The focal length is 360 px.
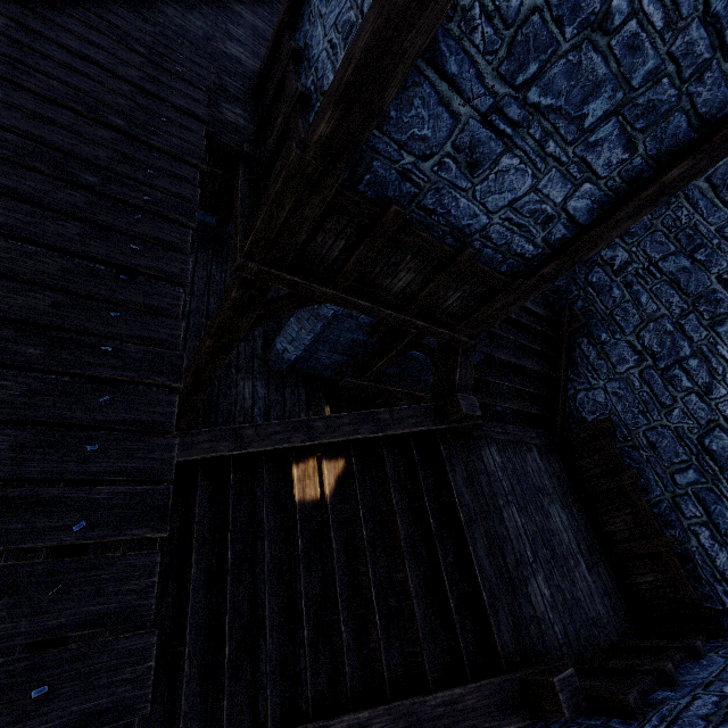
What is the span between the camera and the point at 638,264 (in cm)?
668

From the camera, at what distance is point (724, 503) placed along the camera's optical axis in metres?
5.21

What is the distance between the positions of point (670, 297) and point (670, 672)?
17.6 feet

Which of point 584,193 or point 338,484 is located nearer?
point 584,193

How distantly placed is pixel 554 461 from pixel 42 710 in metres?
7.22

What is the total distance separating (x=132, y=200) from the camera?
2637 millimetres

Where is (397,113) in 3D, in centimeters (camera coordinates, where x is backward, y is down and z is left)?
(-266, -183, -24)

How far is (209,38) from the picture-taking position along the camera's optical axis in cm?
525

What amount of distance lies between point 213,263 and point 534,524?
8.21 meters

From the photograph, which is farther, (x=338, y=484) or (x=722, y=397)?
(x=722, y=397)

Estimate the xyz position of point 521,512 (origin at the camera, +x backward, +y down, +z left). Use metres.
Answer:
(-5.39, 2.20, -2.33)

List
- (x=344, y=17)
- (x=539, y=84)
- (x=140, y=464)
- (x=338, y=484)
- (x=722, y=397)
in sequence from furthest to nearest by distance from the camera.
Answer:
(x=722, y=397) > (x=338, y=484) > (x=344, y=17) > (x=539, y=84) > (x=140, y=464)

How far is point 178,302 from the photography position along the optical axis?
2.42 m

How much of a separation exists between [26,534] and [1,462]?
32 cm

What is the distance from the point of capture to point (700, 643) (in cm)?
435

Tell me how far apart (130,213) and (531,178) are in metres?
3.31

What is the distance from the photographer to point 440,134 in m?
2.84

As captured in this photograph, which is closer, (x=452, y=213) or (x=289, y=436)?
(x=452, y=213)

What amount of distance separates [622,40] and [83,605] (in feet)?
14.5

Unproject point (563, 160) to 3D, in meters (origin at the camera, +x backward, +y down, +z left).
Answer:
(-3.20, -1.79, -1.76)

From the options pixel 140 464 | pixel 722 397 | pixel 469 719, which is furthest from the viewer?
pixel 722 397

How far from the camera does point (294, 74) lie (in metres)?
3.71

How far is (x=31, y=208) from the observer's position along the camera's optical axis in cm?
217
